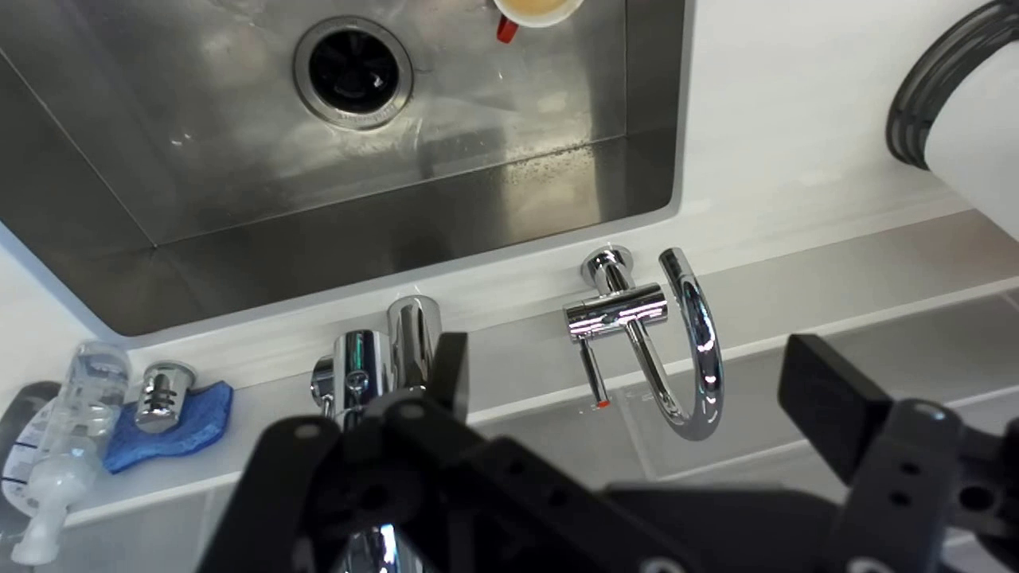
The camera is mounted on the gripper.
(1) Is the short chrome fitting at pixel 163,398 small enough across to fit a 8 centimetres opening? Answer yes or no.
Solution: yes
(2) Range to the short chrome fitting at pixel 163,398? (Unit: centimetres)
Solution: approximately 55.5 centimetres
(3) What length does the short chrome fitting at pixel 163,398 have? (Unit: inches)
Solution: approximately 2.7 inches
